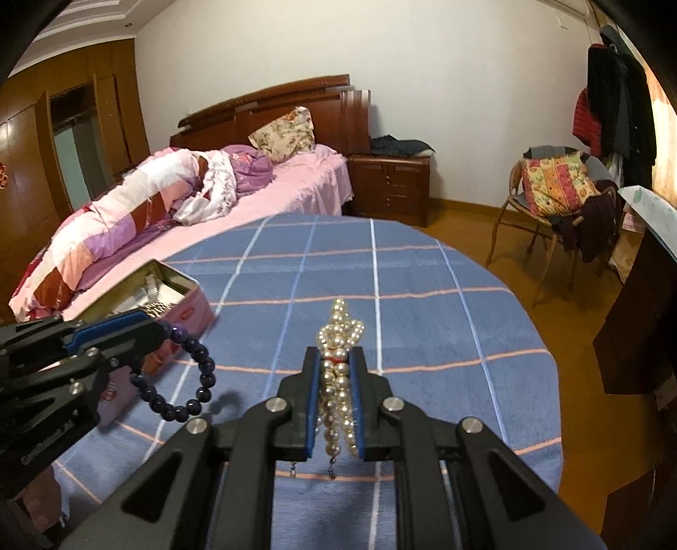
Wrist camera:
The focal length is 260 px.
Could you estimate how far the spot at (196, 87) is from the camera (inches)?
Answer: Roughly 66.9 in
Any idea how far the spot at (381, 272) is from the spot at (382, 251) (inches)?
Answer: Roughly 1.7 in
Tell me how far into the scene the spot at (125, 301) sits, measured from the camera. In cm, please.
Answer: Roughly 28.9 cm
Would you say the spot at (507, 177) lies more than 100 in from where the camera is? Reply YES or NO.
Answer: NO
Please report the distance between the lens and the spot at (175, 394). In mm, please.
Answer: Roughly 197 mm
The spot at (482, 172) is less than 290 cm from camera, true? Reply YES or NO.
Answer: YES
